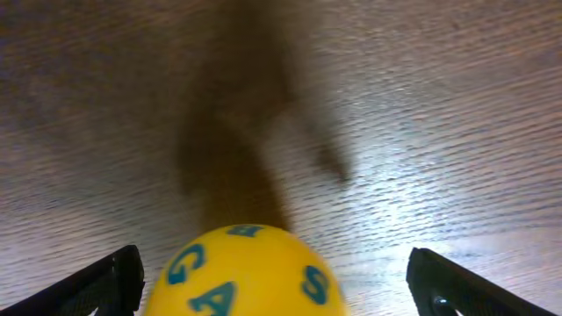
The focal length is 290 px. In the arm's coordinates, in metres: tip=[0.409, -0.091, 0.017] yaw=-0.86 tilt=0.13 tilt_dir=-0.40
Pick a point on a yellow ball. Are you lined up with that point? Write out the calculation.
Yellow ball: at (247, 271)
Going straight down, the gripper lands at: (271, 218)
Gap right in the image ~ -0.010 m
Gap up in the image ~ 0.013 m (measured in the arm's xy plane; from this camera angle, the point appears below the landing spot)
Image right, in the arm's axes = (cos(yaw), sin(yaw)) = (cos(-0.86), sin(-0.86)) = (0.652, -0.758)
Image up, in the arm's axes = (-sin(yaw), cos(yaw)) = (0.758, 0.652)
Move = gap right * image right + gap up * image up = -0.010 * (0.652, -0.758) + 0.013 * (0.758, 0.652) = (0.003, 0.016) m
Goal = tip + move = (0.409, -0.091) + (0.003, 0.016) = (0.412, -0.075) m
Length of the move = sqrt(0.003**2 + 0.016**2) = 0.016 m
Lined up (within 0.02 m)? 0.016 < 0.02, so yes
